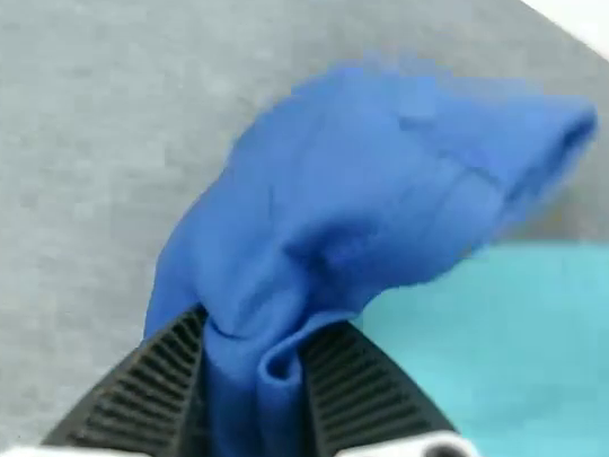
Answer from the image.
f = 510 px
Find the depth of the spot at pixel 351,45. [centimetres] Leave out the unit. 32.4
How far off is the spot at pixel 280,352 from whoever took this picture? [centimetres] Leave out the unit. 10.3
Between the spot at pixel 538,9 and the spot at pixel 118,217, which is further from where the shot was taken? spot at pixel 538,9
